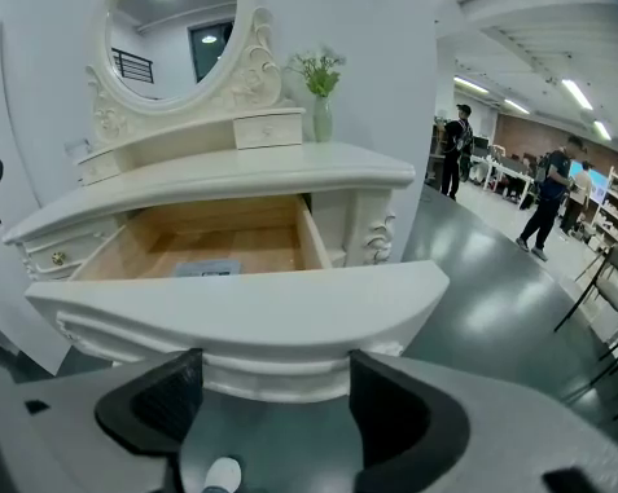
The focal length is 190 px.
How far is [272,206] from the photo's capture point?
1.125 ft

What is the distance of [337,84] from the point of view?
1.714ft

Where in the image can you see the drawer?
(244, 307)

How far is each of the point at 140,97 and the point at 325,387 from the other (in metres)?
0.827

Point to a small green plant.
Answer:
[319,74]

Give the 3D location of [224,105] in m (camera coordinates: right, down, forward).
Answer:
(-0.233, -0.428, 0.475)

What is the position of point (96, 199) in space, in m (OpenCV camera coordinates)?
(-0.340, -0.084, 0.200)

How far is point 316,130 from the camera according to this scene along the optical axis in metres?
0.528

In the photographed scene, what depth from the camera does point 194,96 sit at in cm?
43.4

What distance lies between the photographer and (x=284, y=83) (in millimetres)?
476

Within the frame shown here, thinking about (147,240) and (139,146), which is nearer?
(147,240)

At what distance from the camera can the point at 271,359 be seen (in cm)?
8.8

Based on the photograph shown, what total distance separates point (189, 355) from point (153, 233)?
1.193 feet

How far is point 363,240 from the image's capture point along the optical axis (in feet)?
1.093

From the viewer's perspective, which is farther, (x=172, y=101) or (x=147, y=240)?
(x=172, y=101)

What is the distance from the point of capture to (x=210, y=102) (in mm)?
460

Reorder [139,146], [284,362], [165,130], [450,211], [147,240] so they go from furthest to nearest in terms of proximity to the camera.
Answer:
[450,211] → [139,146] → [165,130] → [147,240] → [284,362]

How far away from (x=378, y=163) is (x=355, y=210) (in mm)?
78

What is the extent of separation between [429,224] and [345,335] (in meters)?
2.499
